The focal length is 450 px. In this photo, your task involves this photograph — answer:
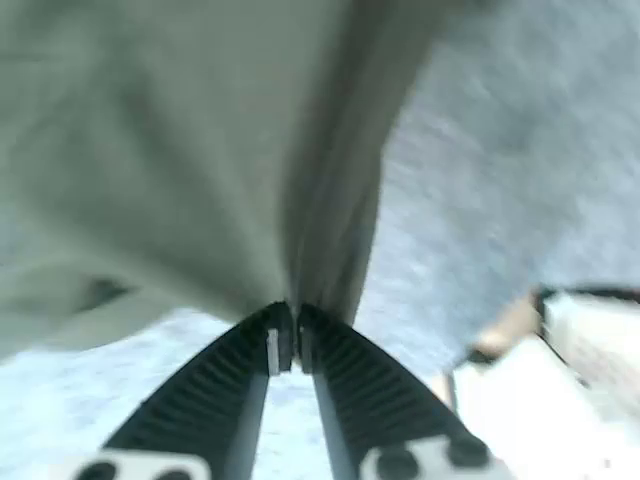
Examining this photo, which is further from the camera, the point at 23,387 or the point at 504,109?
the point at 23,387

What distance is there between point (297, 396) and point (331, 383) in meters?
0.132

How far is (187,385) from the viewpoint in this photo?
0.317 feet

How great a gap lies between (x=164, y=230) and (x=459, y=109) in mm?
114

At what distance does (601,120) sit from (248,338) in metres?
0.159

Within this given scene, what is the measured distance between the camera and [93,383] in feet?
0.657

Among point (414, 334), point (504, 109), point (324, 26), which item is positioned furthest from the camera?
point (414, 334)

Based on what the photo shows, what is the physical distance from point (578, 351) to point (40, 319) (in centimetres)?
23.0

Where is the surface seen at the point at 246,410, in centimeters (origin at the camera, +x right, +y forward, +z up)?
(-1.5, 9.4, -3.5)

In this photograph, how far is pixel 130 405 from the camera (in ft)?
0.688

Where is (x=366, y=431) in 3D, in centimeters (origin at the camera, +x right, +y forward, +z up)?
(0.9, 8.5, -3.6)

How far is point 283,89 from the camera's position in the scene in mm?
142

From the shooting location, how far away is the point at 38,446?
0.213 m

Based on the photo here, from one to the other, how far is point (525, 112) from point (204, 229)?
12.6cm

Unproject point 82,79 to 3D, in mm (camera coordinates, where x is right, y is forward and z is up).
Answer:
(-71, 136, 48)

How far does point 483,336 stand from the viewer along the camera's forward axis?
227mm

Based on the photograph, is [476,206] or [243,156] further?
[476,206]

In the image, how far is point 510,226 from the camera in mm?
194

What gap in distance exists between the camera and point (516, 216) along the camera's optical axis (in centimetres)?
19.2

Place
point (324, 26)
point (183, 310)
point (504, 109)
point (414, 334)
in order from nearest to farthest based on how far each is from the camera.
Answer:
point (324, 26), point (504, 109), point (183, 310), point (414, 334)

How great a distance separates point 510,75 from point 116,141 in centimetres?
13.7

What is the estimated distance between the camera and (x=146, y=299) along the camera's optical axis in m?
0.168

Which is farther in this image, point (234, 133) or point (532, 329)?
point (532, 329)
